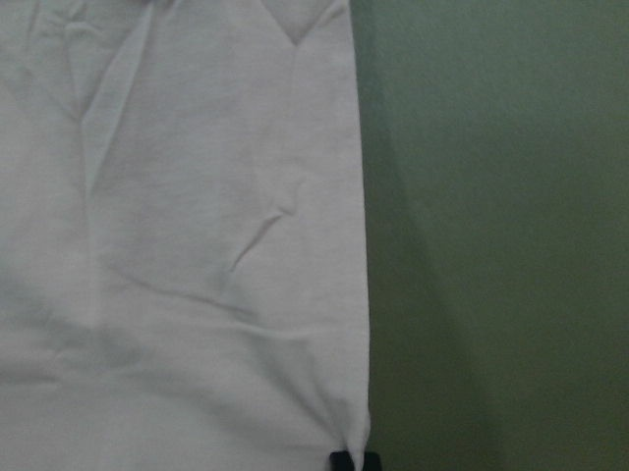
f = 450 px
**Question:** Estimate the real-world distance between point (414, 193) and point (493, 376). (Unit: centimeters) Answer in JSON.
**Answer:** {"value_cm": 7.8}

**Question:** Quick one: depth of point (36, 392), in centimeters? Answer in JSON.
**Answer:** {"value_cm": 18.4}

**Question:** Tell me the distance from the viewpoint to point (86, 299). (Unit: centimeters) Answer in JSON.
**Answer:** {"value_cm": 17.8}

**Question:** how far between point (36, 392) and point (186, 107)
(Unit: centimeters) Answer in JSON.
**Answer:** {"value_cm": 13.0}

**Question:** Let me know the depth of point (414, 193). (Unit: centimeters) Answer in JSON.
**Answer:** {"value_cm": 17.5}

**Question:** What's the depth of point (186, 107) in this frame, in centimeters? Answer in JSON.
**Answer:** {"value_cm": 17.5}

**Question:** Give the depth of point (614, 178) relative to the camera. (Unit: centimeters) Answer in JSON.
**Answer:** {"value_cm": 17.1}

